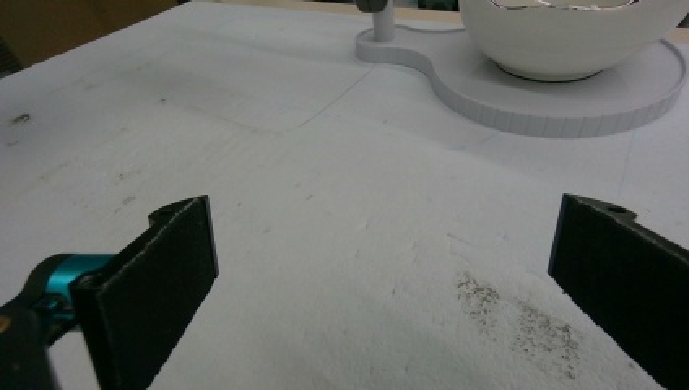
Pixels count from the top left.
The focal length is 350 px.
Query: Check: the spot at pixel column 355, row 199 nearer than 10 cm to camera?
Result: no
